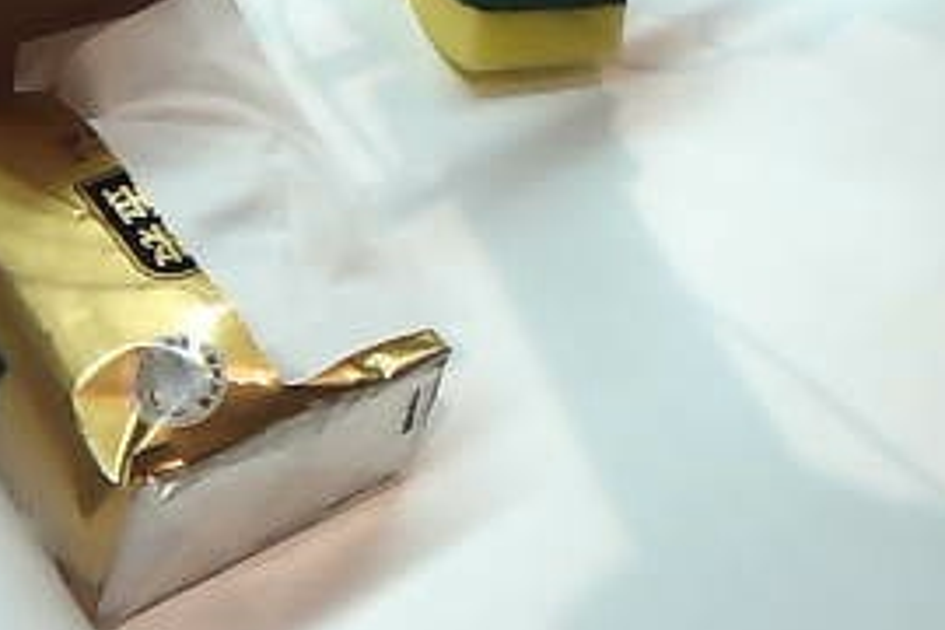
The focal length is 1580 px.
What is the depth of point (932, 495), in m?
0.514
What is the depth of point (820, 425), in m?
0.523
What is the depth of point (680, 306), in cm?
54.6
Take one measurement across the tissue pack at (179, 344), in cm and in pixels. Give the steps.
Real span: about 13.9 cm
Opposite edges: (20, 96), (296, 526)
Span in pixels = sqrt((296 - 20)^2 + (526 - 96)^2) = 511 px
